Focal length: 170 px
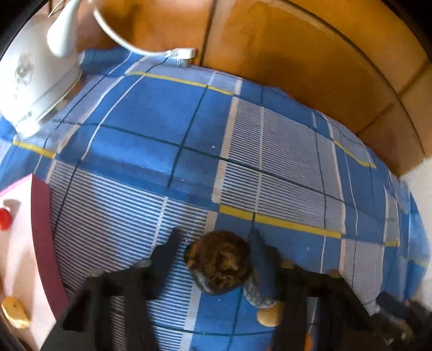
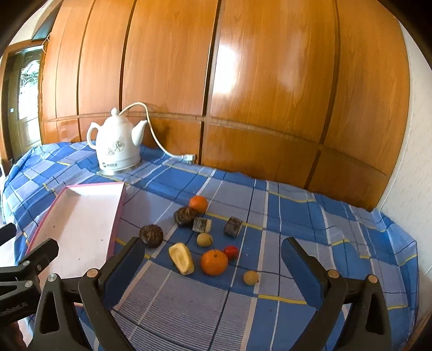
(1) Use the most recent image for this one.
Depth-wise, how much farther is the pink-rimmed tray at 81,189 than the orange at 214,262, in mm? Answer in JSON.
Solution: {"estimate_mm": 106}
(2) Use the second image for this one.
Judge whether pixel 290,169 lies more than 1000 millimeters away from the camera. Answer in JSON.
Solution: {"estimate": false}
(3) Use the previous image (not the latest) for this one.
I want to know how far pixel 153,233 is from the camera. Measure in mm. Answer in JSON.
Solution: {"estimate_mm": 119}
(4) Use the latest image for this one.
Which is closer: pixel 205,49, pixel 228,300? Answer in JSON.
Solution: {"estimate": "pixel 228,300"}
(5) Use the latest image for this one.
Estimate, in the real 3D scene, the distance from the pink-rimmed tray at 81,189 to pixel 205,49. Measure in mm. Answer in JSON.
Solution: {"estimate_mm": 542}
